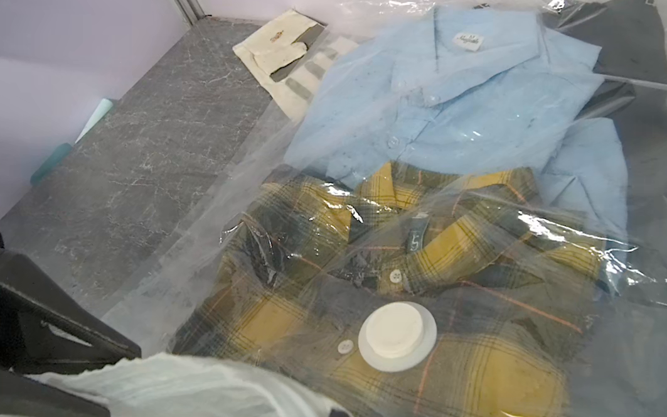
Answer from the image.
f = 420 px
Operator: Distance from the dark garment at (x=630, y=36) to the light blue shirt at (x=445, y=108)? Answer in a sentence.
Robot: I'd say 16.9 cm.
Operator: Determine whether the dark garment at (x=630, y=36) is positioned at a distance of less than 60 cm from the camera.
Robot: Yes
Operator: What's the camera's distance to the point at (x=537, y=73)? Tell me briefly.
Robot: 39.1 cm, roughly.
Operator: What's the as-the-crow-flies distance from the folded yellow plaid shirt at (x=480, y=394) to the point at (x=537, y=73)? Answer in a sentence.
Robot: It comes to 26.6 cm.
Operator: Of the folded yellow plaid shirt at (x=480, y=394) and the point at (x=43, y=123), which one is farther from the camera? Tell me briefly.
Robot: The point at (x=43, y=123).
